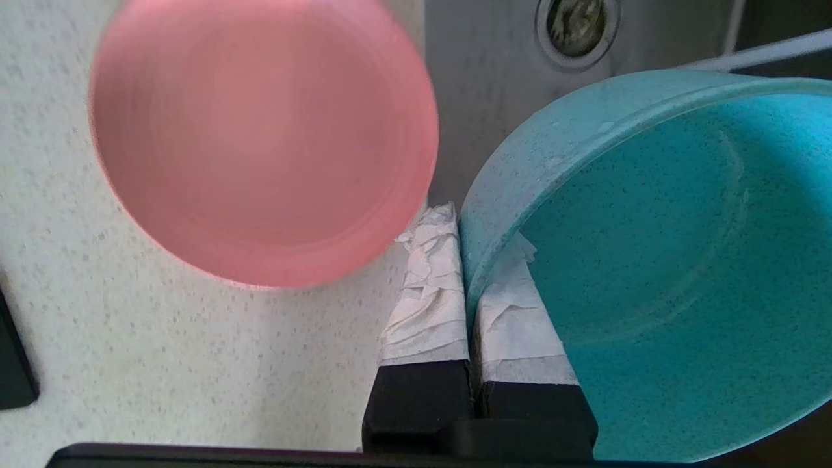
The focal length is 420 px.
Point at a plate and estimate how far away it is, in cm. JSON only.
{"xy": [260, 137], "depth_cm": 27.6}
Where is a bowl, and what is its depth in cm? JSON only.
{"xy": [650, 260], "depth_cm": 17.1}
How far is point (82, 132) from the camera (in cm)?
25.5
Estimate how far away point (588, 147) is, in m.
0.090
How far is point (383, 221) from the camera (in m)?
0.297
